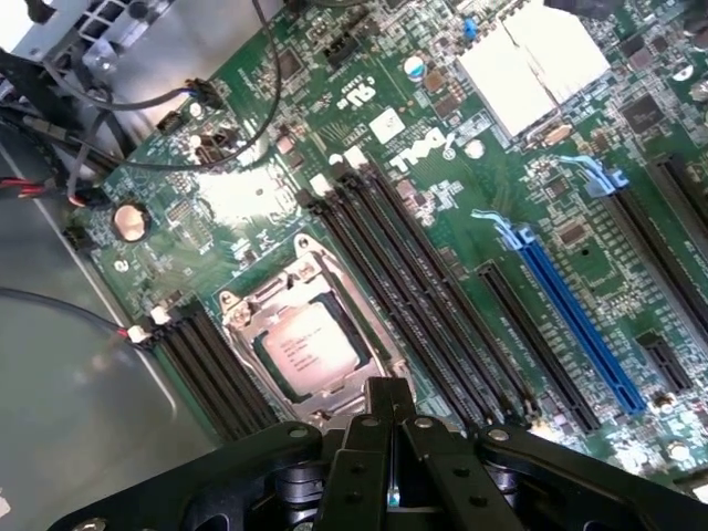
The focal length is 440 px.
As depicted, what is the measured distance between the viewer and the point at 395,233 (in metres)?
0.206

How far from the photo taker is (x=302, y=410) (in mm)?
234

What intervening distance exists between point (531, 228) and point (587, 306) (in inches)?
1.72

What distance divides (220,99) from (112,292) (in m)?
0.133

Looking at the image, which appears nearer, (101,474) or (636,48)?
(636,48)

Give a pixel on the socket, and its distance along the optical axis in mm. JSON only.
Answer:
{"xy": [306, 344], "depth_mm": 224}

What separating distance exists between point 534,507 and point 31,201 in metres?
0.288

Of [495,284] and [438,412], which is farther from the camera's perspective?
[438,412]

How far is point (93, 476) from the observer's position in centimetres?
19.5

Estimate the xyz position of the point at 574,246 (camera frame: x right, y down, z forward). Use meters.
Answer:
(0.098, -0.011, 0.192)

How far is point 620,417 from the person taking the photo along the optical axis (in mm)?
198

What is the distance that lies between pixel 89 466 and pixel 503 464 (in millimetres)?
189

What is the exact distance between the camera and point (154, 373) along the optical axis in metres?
0.254

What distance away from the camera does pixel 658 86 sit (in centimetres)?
17.3

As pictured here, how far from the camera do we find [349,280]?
21.8cm

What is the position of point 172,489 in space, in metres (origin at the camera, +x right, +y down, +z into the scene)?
(-0.034, 0.041, 0.081)

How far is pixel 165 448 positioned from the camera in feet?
0.766
